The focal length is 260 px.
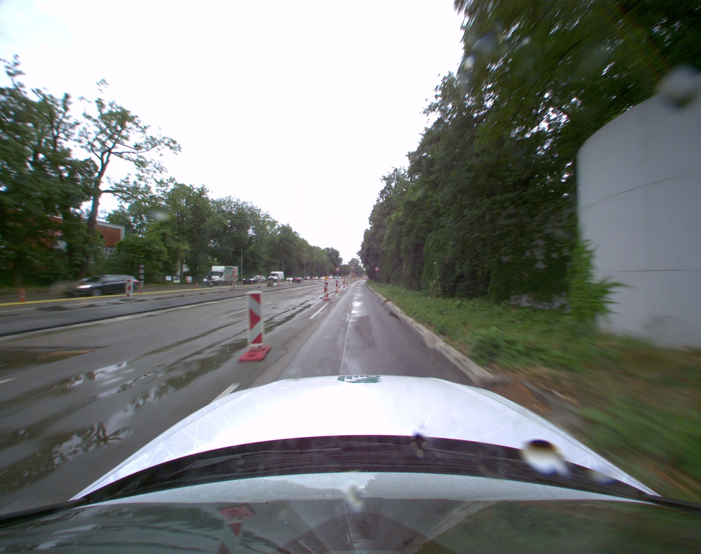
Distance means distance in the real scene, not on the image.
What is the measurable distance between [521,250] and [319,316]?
30.3ft

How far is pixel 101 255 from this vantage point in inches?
950

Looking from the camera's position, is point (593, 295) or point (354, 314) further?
point (354, 314)

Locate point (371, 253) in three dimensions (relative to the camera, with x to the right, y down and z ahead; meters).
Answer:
(3.35, -4.67, 55.52)

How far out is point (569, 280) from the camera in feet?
22.4

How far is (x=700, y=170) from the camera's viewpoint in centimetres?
406

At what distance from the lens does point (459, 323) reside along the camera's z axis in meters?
7.35

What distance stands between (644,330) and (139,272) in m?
36.8

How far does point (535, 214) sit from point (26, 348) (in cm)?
1646

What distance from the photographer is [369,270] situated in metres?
73.4

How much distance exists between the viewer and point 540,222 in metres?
11.1

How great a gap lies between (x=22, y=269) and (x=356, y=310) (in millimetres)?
25310

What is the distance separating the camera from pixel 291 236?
7521 cm

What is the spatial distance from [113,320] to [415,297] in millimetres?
13000

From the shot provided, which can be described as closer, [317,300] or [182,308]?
[182,308]

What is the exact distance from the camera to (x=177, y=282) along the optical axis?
1384 inches

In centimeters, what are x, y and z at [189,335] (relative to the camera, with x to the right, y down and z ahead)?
(-435, 155, 690)

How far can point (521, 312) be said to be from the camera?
25.0 ft

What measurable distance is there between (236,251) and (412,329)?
53.7 m

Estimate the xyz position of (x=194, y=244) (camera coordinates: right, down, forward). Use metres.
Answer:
(-24.94, -4.74, 40.59)

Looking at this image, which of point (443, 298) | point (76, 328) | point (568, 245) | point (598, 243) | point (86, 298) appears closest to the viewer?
point (598, 243)

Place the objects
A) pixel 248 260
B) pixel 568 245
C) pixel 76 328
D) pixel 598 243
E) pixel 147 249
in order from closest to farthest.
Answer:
pixel 598 243 → pixel 568 245 → pixel 76 328 → pixel 147 249 → pixel 248 260

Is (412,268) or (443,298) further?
(412,268)
